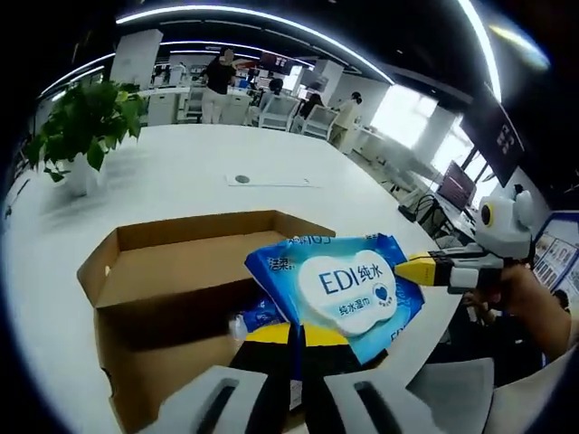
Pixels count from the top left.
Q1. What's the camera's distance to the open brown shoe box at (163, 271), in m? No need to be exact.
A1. 0.18 m

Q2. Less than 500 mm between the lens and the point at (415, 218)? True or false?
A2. false

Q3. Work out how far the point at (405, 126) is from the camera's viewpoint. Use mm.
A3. 3549 mm

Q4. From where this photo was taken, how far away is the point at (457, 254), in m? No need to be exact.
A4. 0.17 m

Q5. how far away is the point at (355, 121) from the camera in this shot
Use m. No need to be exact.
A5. 3.31 m

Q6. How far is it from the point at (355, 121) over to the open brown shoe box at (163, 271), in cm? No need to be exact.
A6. 417 cm

